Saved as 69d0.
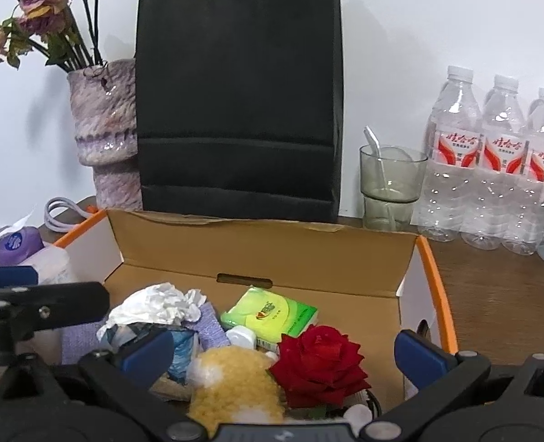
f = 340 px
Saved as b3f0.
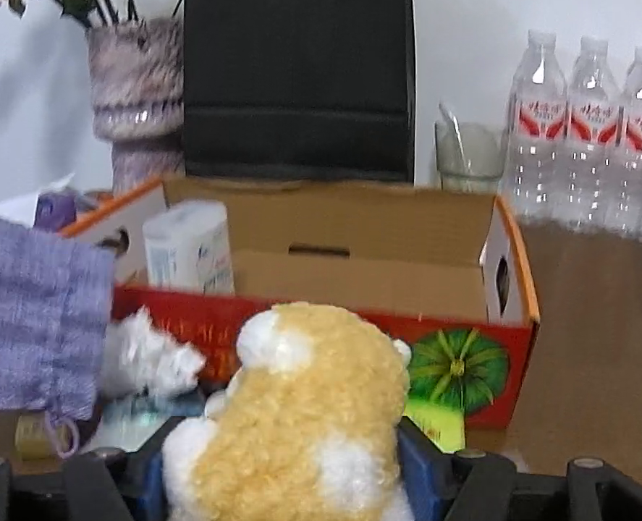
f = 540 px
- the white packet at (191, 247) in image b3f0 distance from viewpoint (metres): 0.348
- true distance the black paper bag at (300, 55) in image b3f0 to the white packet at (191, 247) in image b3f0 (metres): 0.283
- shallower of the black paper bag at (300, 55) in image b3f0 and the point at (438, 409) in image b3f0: point at (438, 409) in image b3f0
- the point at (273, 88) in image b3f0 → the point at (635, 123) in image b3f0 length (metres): 0.396
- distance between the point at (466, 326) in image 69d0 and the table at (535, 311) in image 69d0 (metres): 0.099
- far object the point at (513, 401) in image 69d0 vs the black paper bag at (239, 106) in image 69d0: black paper bag at (239, 106) in image 69d0
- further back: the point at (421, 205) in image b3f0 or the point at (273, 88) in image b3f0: point at (273, 88) in image b3f0
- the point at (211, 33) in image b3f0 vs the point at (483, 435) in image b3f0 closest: point at (483, 435) in image b3f0
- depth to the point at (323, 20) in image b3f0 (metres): 0.512
